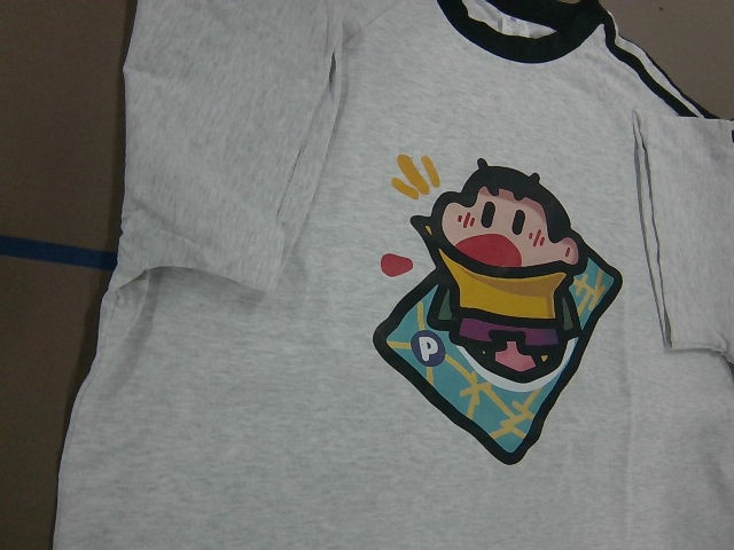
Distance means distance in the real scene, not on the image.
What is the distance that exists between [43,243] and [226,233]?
3.64 inches

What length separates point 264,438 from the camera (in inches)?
11.94

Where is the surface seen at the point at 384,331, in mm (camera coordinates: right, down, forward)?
(11, 34, 342)

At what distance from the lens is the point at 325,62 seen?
35.3cm

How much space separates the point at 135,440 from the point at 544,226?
0.313 meters

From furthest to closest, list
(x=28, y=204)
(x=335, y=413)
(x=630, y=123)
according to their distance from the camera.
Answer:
(x=630, y=123), (x=335, y=413), (x=28, y=204)

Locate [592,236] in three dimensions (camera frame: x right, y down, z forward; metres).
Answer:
(0.179, -0.033, 0.425)

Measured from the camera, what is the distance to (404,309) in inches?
13.78

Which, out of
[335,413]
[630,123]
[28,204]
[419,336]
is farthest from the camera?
[630,123]

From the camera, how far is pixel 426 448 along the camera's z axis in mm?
341

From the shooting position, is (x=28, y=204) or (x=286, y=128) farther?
(x=286, y=128)

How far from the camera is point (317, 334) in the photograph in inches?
12.76

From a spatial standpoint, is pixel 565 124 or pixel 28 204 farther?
pixel 565 124

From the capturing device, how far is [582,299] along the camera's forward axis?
1.348 feet

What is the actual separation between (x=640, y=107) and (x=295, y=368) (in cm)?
38.1

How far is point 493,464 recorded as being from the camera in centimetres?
35.9

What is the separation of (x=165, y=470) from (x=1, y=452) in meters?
0.077

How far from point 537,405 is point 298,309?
0.186m

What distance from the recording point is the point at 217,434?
0.293 meters

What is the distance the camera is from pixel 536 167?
413 mm

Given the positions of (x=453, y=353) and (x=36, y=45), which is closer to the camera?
(x=36, y=45)

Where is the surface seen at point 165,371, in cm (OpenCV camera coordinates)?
(-10.9, 5.1, 28.8)
